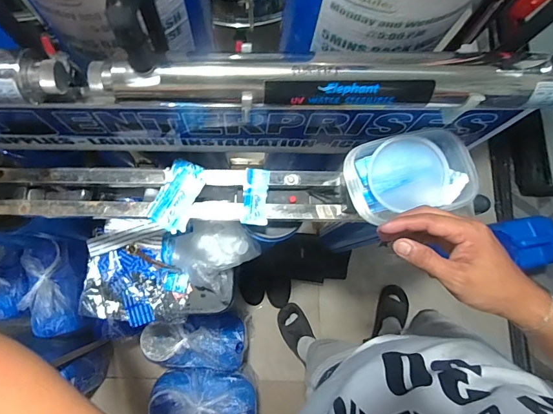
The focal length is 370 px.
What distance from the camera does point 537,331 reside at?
39.2cm

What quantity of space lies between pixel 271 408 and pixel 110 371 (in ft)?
2.124

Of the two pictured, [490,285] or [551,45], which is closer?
[490,285]

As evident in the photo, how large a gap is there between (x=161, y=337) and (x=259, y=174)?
73.7 cm

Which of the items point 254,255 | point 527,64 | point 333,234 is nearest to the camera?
point 527,64

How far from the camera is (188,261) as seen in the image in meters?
0.738

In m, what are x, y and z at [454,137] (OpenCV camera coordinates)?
(0.251, -0.100, 0.553)

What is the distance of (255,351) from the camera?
4.955 feet

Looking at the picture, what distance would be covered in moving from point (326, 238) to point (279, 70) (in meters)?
1.182

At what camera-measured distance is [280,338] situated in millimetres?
1513

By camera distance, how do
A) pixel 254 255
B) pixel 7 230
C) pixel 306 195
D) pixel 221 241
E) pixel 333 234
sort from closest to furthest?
1. pixel 306 195
2. pixel 221 241
3. pixel 254 255
4. pixel 7 230
5. pixel 333 234

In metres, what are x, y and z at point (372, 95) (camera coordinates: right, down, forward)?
(0.105, -0.126, 0.421)

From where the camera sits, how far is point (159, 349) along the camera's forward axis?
109.3cm

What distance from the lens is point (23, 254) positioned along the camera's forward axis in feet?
3.576

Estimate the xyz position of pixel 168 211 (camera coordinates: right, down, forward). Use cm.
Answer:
(-17.5, 0.8, 57.7)

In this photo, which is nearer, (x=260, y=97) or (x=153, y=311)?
(x=260, y=97)

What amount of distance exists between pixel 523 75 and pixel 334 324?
1287 mm

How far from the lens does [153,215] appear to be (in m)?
0.572

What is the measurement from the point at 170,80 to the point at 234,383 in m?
1.009

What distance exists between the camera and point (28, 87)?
15.49 inches

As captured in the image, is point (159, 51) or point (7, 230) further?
point (7, 230)

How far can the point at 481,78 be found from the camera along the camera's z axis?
0.431 metres

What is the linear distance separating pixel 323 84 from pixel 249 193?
0.253 meters
